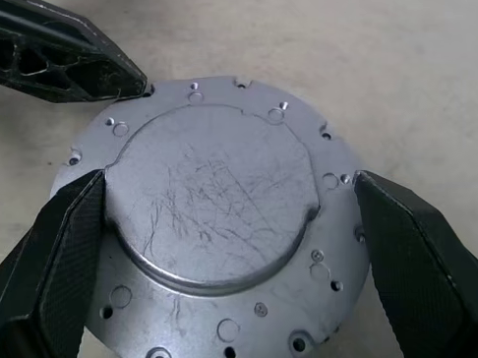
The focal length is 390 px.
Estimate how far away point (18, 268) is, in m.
0.065
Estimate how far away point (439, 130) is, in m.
0.153
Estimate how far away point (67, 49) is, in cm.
11.5
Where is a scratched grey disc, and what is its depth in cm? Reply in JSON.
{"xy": [235, 255], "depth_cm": 8.6}
